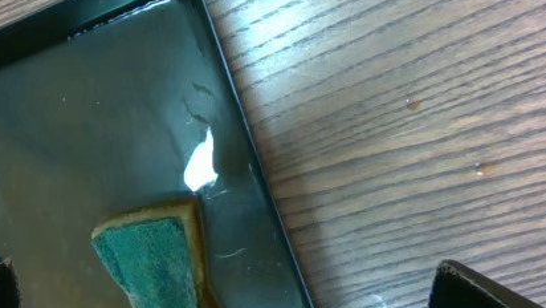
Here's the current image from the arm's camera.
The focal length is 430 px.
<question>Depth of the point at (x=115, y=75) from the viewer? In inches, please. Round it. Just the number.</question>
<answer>9</answer>
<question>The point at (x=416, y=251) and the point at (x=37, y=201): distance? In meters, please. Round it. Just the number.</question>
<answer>0.21</answer>
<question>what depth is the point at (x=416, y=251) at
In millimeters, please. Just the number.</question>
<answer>237</answer>
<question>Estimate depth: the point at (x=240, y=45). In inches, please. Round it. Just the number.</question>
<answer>9</answer>
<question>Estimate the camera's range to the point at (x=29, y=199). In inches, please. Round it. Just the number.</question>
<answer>9</answer>
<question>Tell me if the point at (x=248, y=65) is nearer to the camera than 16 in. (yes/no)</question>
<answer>Yes.</answer>
